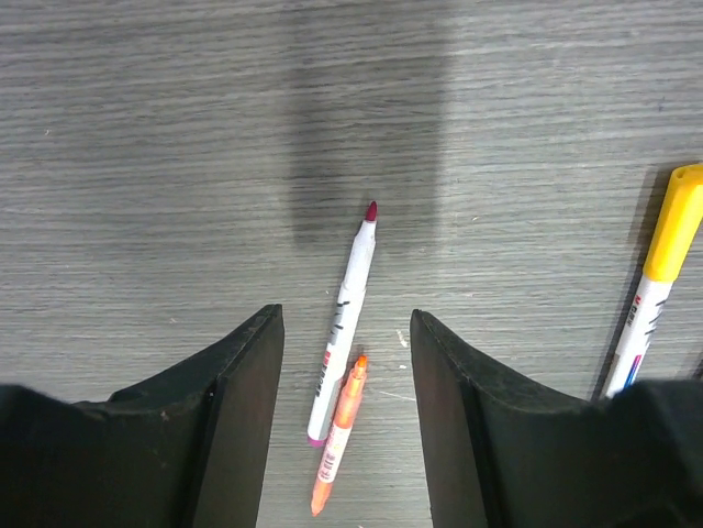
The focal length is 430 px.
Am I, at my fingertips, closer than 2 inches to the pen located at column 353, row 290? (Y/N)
Y.
